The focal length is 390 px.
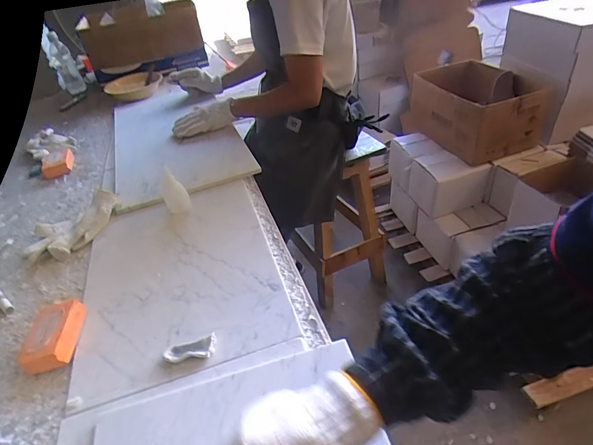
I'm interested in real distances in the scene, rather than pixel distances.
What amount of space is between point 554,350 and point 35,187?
3.295 ft

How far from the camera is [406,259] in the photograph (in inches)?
60.67

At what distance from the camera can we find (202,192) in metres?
0.770

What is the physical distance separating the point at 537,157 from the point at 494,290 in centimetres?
123.0

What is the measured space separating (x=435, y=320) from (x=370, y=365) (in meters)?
0.067

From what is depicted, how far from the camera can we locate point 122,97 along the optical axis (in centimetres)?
117.8

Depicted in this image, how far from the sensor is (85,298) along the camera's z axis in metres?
0.596

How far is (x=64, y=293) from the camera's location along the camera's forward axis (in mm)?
626

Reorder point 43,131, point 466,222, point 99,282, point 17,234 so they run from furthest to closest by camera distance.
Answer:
point 466,222, point 43,131, point 17,234, point 99,282

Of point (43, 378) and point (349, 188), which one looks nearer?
point (43, 378)

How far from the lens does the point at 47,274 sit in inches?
26.04

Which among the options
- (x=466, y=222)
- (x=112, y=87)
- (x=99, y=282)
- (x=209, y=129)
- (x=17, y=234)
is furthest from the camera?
(x=466, y=222)

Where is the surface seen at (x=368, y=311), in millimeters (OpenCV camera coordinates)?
(275, 339, 1478)

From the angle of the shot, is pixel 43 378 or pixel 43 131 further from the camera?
pixel 43 131

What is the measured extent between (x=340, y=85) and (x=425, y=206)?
717 mm

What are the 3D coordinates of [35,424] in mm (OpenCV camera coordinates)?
(-313, 242, 463)

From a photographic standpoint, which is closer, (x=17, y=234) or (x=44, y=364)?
(x=44, y=364)

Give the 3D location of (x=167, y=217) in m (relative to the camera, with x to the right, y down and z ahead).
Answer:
(-0.242, -0.010, 0.725)

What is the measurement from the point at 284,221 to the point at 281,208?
48 millimetres

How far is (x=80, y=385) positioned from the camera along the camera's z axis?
19.02 inches

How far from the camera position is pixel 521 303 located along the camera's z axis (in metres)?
0.295

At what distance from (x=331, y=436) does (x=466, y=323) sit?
0.137 meters

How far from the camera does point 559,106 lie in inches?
50.03
